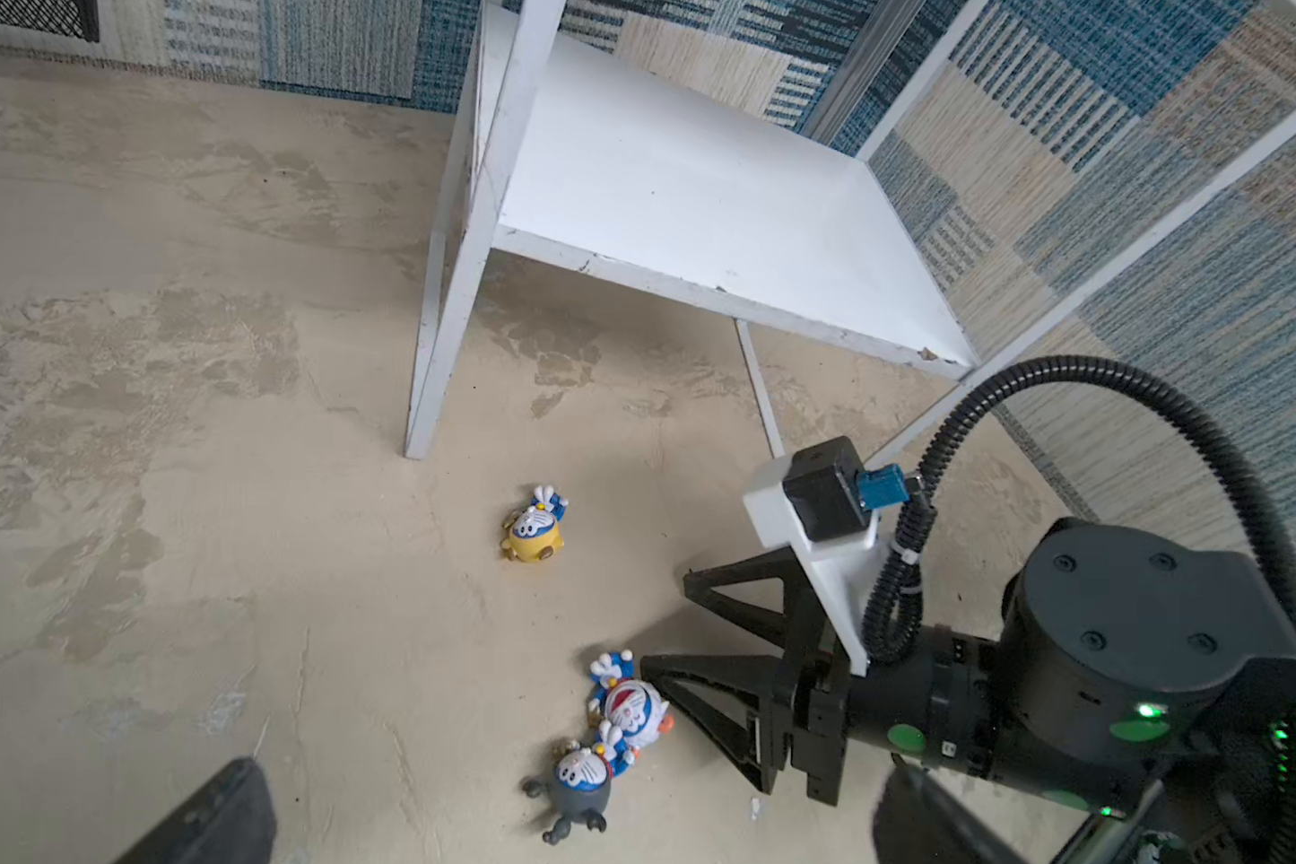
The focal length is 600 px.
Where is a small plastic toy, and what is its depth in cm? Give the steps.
Location: (534, 523)
Endpoints: (531, 561), (538, 486)
Size in the image = sqrt((538 - 531)**2 + (561 - 486)**2) = 75 px
Actual size ~ 4.5 cm
Depth = focal length * actual size / size in the image = 600 * 4.5 / 75 = 36.0 cm
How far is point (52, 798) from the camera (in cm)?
22.7
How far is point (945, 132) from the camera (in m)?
0.723
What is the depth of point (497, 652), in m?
0.318
